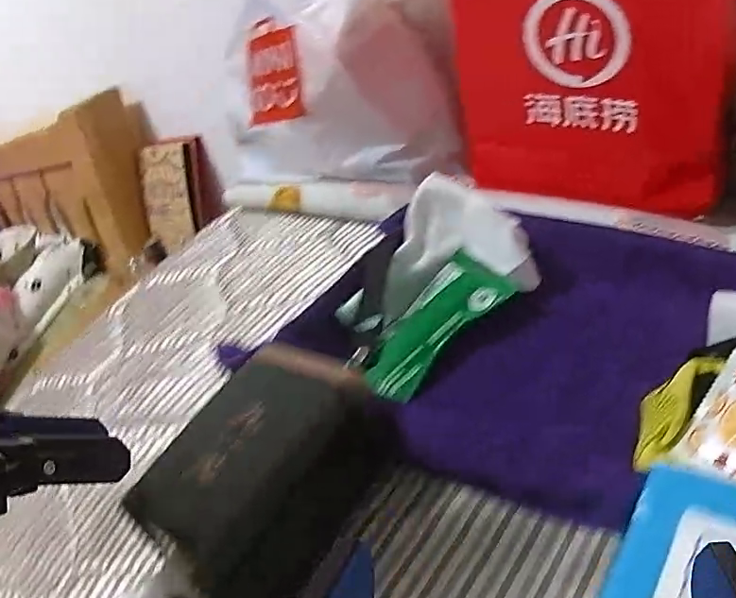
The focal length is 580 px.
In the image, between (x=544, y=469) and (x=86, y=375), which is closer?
(x=544, y=469)

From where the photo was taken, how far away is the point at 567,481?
0.231 m

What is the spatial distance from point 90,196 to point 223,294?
26.72 inches

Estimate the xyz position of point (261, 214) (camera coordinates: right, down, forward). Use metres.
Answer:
(-0.118, -0.092, 0.624)

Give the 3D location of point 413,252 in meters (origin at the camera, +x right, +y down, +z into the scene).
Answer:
(0.029, -0.031, 0.387)

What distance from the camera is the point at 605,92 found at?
0.412 m

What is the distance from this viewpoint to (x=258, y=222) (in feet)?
1.997

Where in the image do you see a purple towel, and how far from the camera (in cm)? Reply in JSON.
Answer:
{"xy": [616, 362], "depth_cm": 31.7}

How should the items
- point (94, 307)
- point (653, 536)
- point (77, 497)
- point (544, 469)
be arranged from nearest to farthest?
point (653, 536), point (544, 469), point (77, 497), point (94, 307)

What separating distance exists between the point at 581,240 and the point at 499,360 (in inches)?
4.63

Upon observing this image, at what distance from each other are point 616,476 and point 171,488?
0.648ft

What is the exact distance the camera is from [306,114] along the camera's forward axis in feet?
1.706

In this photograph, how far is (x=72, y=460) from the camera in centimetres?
20.2

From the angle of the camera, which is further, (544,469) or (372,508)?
(372,508)

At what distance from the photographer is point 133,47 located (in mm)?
893

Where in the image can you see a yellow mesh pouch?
(673, 409)

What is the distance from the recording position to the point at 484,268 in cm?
37.7

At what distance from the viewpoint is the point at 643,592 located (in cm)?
15.4

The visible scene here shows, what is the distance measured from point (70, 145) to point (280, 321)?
78.9cm
